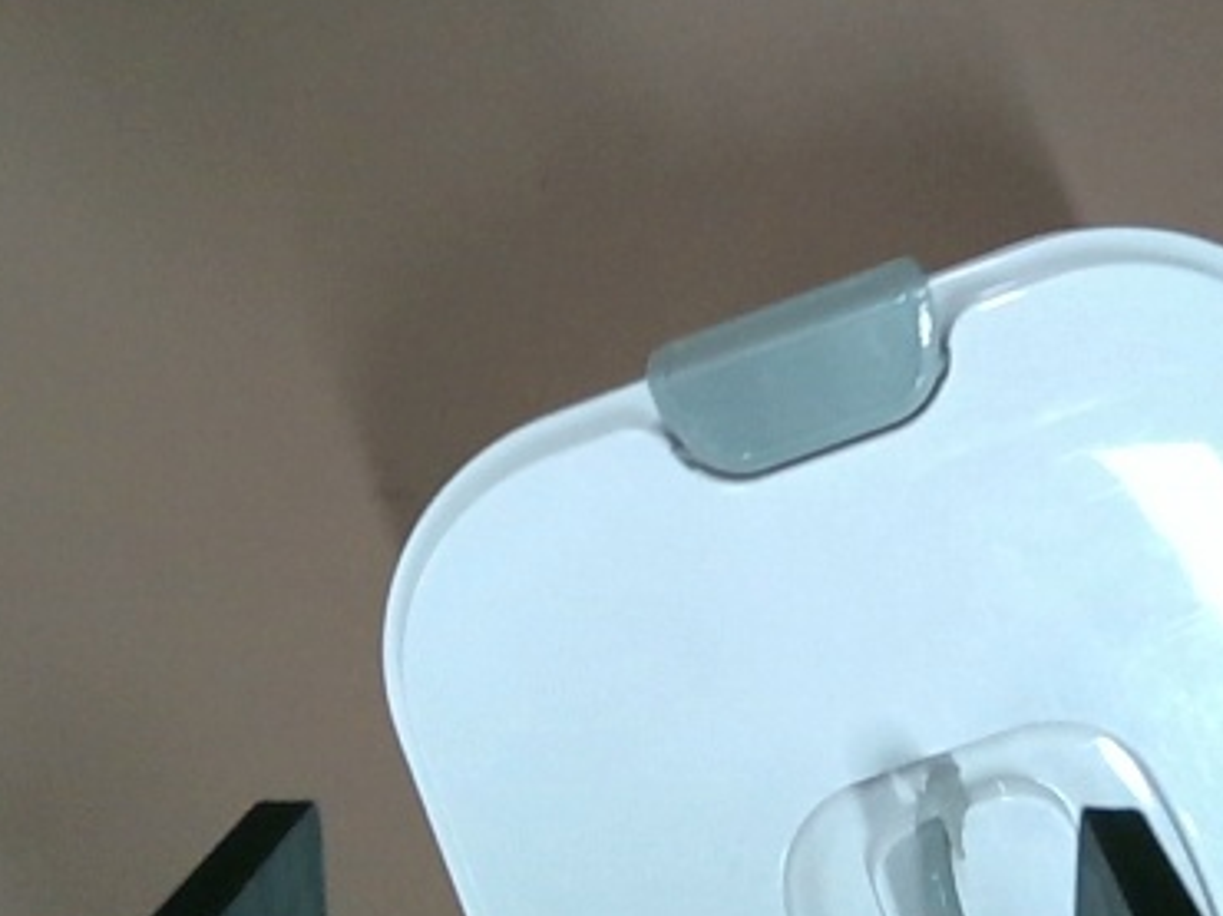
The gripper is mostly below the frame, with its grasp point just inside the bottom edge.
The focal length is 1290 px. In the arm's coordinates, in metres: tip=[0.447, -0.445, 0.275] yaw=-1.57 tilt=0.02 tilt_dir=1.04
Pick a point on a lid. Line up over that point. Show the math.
Lid: pixel (672, 676)
Going straight down, the gripper lands at: (745, 625)
Offset right in the picture: about -0.017 m
Offset up in the picture: about -0.012 m
Picture right, in the arm's axes = (cos(yaw), sin(yaw)) = (cos(-1.57), sin(-1.57)) = (0.001, -1.000)
Picture up, in the arm's axes = (-sin(yaw), cos(yaw)) = (1.000, 0.001)
Move = offset right * picture right + offset up * picture up = -0.017 * (0.001, -1.000) + (-0.012) * (1.000, 0.001) = (-0.012, 0.017) m
Goal = tip + move = (0.447, -0.445) + (-0.012, 0.017) = (0.435, -0.428) m
Length of the move = sqrt((-0.012)^2 + 0.017^2) = 0.021 m
Lined up to begin with (within 0.02 m)? 0.021 >= 0.02, so no
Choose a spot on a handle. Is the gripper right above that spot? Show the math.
Handle: pixel (953, 907)
Going straight down, the gripper lands at: (745, 625)
Offset right in the picture: about 0.047 m
Offset up in the picture: about -0.067 m
Picture right, in the arm's axes = (cos(yaw), sin(yaw)) = (cos(-1.57), sin(-1.57)) = (0.001, -1.000)
Picture up, in the arm's axes = (-sin(yaw), cos(yaw)) = (1.000, 0.001)
Move = offset right * picture right + offset up * picture up = 0.047 * (0.001, -1.000) + (-0.067) * (1.000, 0.001) = (-0.067, -0.047) m
Goal = tip + move = (0.447, -0.445) + (-0.067, -0.047) = (0.380, -0.492) m
Length of the move = sqrt((-0.067)^2 + (-0.047)^2) = 0.082 m
Lined up (within 0.02 m)? 0.082 >= 0.02, so no
